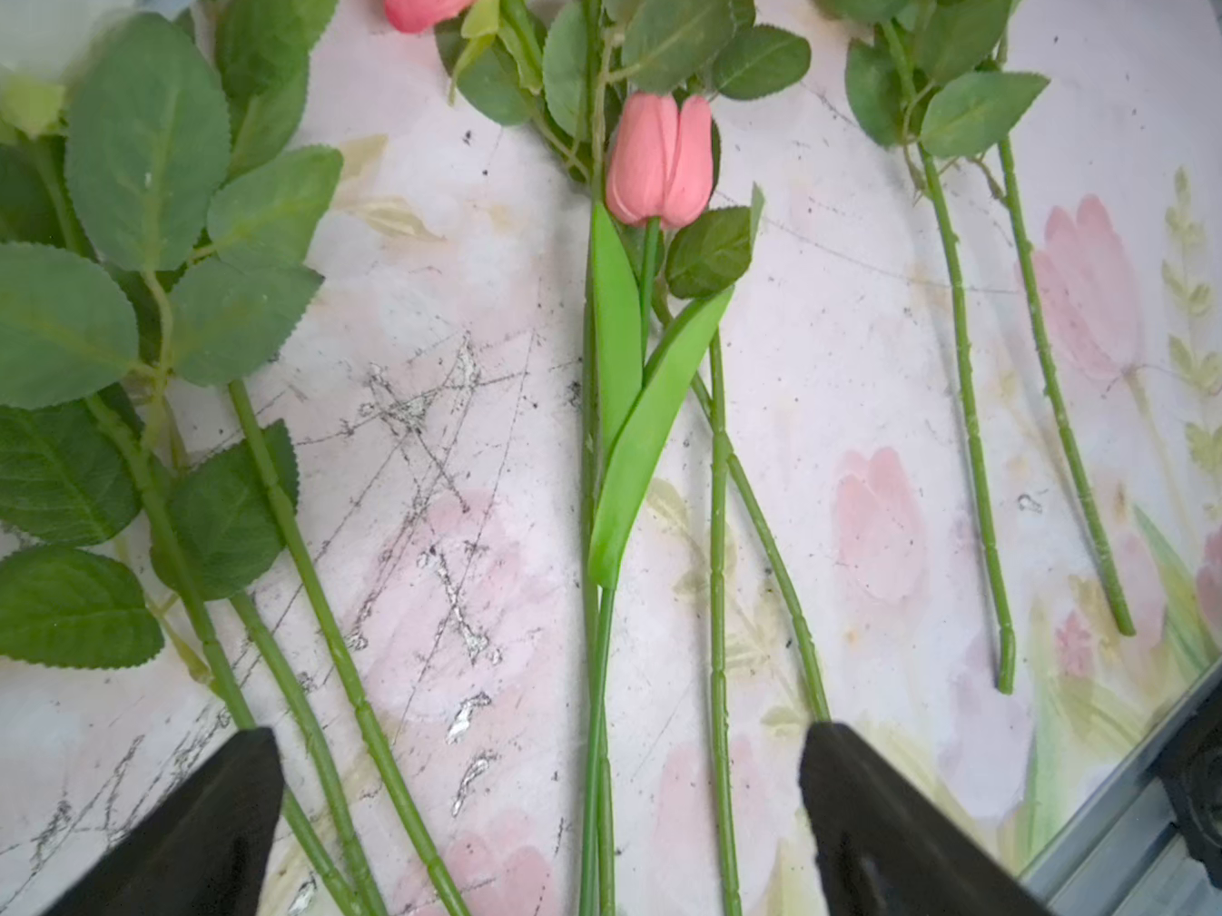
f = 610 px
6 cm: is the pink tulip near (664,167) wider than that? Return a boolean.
False
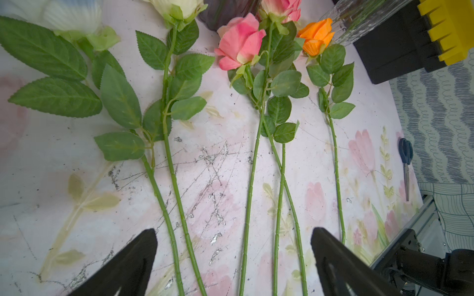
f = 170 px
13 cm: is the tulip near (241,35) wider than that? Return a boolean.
False
